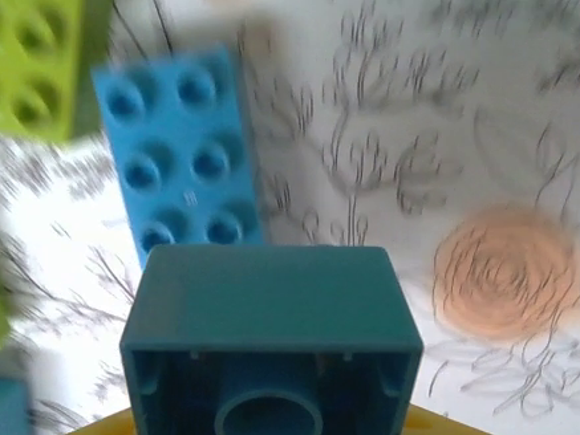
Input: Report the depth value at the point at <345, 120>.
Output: 5.3 in
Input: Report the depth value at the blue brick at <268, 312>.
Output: 2.3 in
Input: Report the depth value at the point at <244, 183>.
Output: 4.7 in
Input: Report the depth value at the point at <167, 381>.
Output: 2.6 in
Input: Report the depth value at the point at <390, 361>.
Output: 2.4 in
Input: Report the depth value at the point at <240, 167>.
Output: 4.6 in
